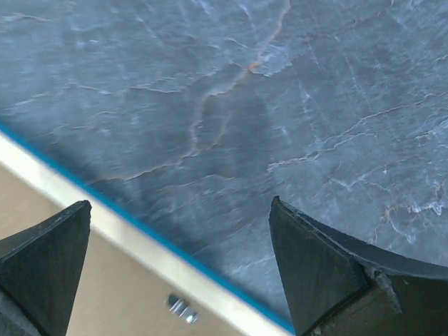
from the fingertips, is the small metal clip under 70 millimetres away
no

